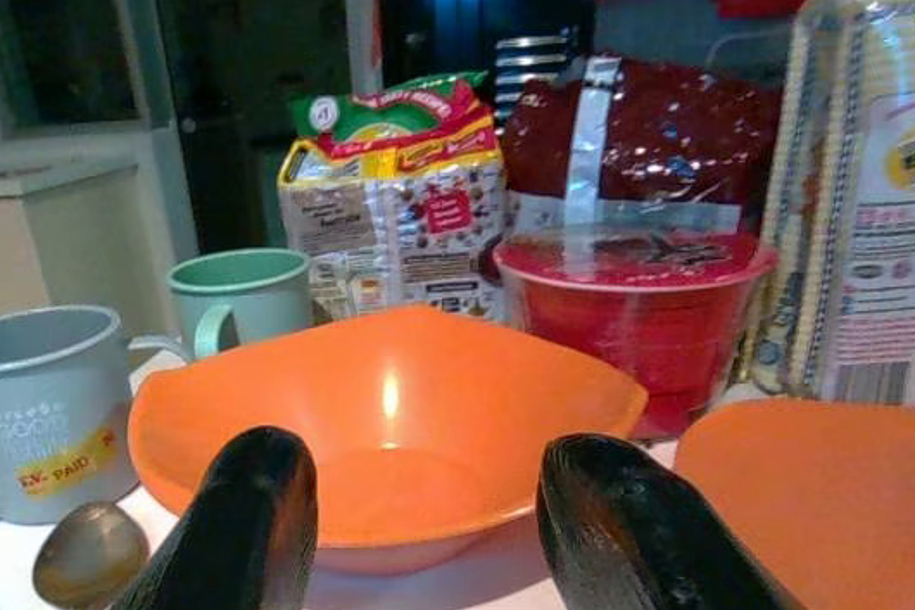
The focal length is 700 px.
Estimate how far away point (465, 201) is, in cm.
40.6
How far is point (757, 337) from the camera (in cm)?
35.0
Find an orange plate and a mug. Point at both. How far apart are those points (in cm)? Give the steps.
Orange plate: at (425, 410), depth ~ 32.2 cm
Mug: at (237, 298), depth ~ 35.0 cm
Difference in the image plane ~ 10.7 cm
Depth difference = 35.0 - 32.2 = 2.8 cm
Total distance = sqrt(difference in the image plane**2 + depth difference**2) = sqrt(10.7**2 + 2.8**2) = 11.1 cm
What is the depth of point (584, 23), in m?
0.463
